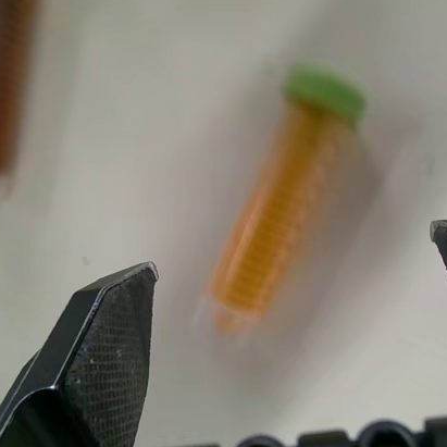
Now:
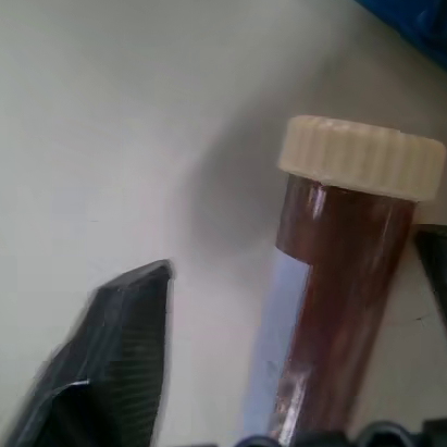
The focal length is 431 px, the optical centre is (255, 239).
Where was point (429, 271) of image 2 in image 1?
on the gripper
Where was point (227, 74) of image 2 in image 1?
out of view
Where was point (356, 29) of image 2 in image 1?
out of view
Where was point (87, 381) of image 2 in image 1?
on the gripper
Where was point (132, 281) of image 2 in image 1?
on the gripper
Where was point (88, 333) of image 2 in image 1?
on the gripper
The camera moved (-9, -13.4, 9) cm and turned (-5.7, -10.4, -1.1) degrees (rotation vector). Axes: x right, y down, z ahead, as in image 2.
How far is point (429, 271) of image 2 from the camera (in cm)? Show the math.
Match in image 1: it moves with the camera, so can't triangulate
Depth ≈ 9.6 cm
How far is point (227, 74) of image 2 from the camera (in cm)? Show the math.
Match in image 1: out of view, so can't triangulate
Depth ≈ 11.2 cm
